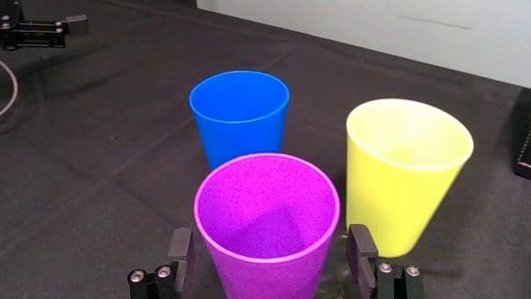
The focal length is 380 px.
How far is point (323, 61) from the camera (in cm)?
45.4
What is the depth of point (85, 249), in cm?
24.9
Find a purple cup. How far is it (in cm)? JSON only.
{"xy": [267, 206], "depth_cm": 21.1}
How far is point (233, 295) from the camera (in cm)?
17.9
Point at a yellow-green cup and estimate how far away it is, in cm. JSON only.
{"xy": [409, 149], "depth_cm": 23.6}
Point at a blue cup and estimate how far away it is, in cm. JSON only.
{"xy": [239, 106], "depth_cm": 27.9}
